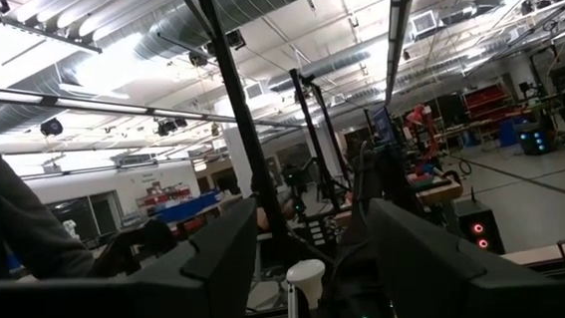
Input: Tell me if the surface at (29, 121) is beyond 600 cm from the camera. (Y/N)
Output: N
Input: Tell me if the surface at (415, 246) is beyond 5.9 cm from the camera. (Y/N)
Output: Y
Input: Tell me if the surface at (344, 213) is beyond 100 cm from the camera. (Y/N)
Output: Y
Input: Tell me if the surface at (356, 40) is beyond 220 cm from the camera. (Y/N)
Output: Y
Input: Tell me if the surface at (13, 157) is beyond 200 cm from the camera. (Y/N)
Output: Y
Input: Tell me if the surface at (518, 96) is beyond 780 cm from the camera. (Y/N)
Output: N
